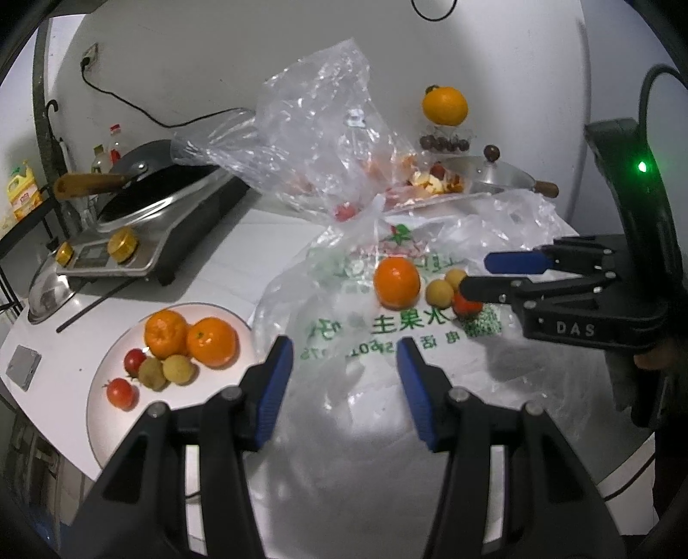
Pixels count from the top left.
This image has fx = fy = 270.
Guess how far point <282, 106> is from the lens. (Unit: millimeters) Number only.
277

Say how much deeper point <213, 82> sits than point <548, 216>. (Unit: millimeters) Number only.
279

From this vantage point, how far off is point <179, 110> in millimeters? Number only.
502

